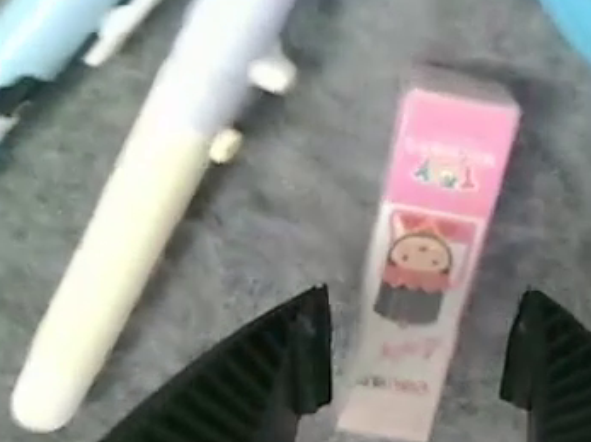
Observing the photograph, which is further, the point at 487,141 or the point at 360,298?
the point at 360,298

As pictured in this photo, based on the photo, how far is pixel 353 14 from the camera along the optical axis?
0.116 metres

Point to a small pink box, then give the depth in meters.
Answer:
[440, 213], 0.112 meters

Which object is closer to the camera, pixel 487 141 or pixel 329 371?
pixel 487 141

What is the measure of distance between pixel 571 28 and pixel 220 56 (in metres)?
0.052

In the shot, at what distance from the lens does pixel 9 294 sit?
0.465 feet

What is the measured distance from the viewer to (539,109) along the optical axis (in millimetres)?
119

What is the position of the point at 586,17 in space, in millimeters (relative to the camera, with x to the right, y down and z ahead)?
(42, -30, 107)

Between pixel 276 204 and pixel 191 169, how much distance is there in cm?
1.7

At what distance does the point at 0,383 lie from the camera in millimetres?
150

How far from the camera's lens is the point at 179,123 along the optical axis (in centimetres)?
11.5

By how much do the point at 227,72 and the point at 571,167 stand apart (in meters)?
0.057

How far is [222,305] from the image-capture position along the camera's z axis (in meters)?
0.139

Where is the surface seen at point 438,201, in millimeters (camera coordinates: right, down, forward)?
(21, -3, 111)

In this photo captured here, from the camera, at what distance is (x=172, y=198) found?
122 millimetres

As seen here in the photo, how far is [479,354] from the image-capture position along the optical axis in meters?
0.137

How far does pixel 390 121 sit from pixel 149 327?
0.057 meters
